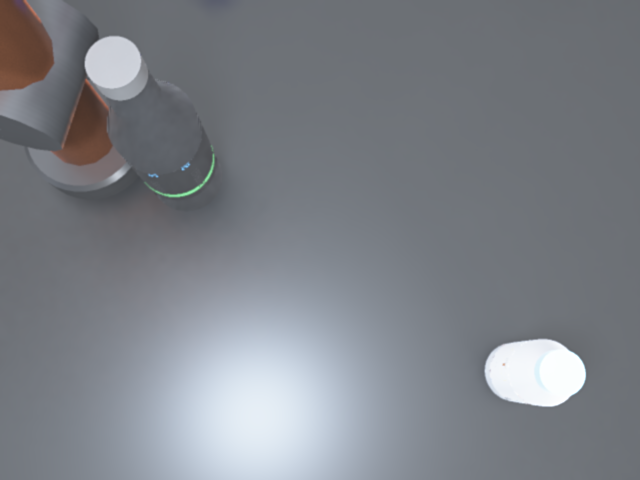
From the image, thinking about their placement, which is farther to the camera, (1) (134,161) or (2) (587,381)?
(2) (587,381)

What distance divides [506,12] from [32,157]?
433 millimetres

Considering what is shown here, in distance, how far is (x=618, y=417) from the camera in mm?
571

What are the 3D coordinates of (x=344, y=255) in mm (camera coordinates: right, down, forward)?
(21, 13, 592)

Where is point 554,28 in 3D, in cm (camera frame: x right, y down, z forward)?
(21.3, -19.2, 63.3)

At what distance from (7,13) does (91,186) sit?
21.4cm

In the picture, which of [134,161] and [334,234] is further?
[334,234]

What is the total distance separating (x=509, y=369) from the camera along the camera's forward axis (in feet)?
1.660

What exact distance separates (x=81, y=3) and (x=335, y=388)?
411 millimetres

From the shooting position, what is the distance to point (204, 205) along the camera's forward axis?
1.954 feet

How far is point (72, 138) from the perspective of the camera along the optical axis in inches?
20.09

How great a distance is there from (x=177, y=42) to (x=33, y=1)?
208 millimetres

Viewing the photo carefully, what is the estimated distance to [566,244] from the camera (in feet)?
1.957

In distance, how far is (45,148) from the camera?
0.474m

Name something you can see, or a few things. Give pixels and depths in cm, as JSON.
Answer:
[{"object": "bottle", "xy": [154, 127], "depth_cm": 43.2}]

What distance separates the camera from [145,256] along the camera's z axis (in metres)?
0.590

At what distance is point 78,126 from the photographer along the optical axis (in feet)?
1.646

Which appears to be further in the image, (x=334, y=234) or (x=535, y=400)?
(x=334, y=234)
